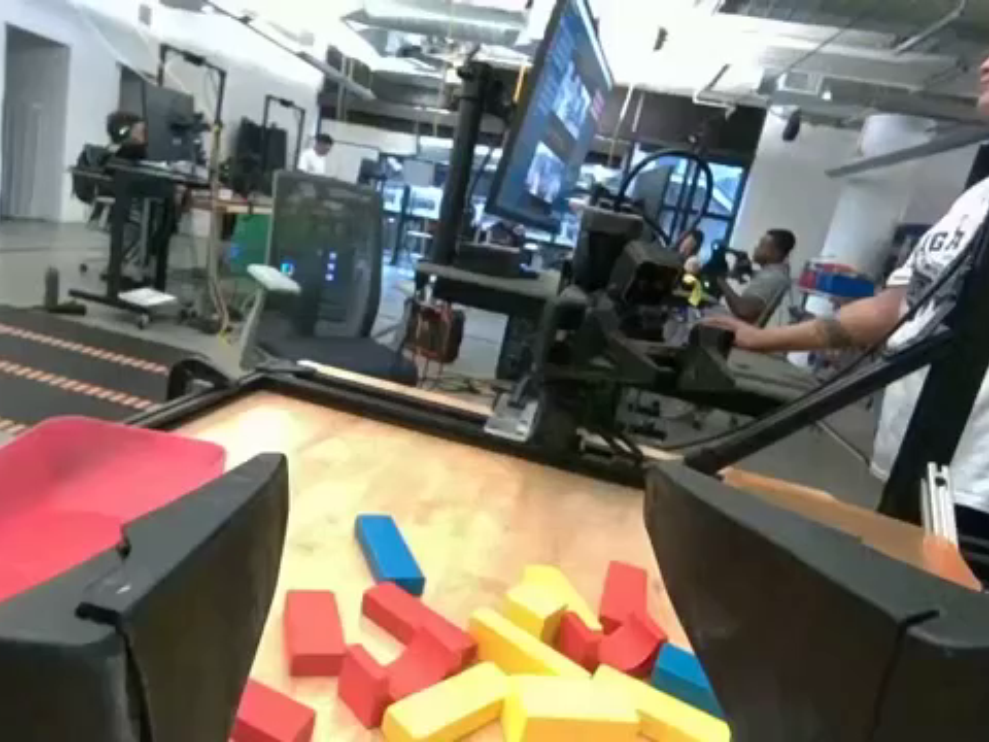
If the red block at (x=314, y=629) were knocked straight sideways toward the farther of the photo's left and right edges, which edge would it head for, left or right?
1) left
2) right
2) right
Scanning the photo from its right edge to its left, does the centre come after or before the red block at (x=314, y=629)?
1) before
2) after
1) before
